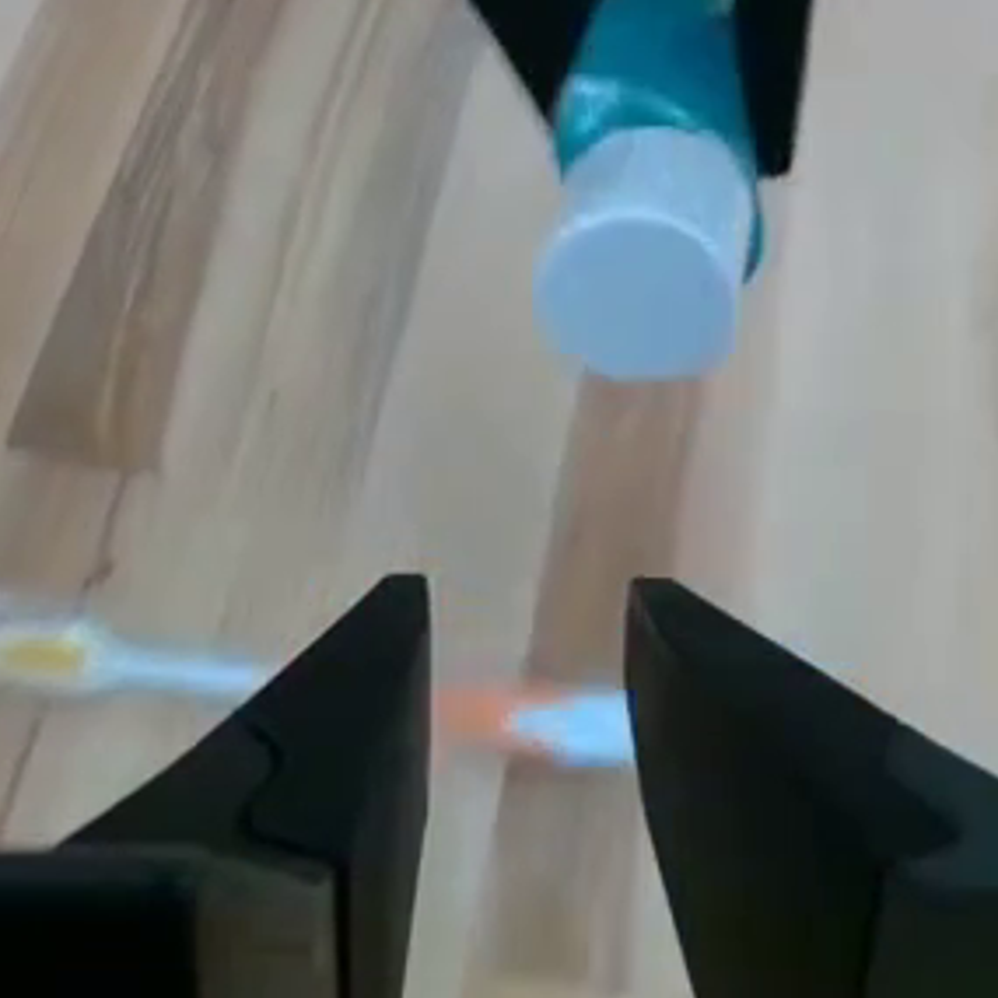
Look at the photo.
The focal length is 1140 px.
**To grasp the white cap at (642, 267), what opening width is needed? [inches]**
Roughly 0.8 inches.

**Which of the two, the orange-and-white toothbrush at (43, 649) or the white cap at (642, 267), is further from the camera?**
The orange-and-white toothbrush.

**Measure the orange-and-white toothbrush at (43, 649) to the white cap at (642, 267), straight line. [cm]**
Roughly 17.6 centimetres.

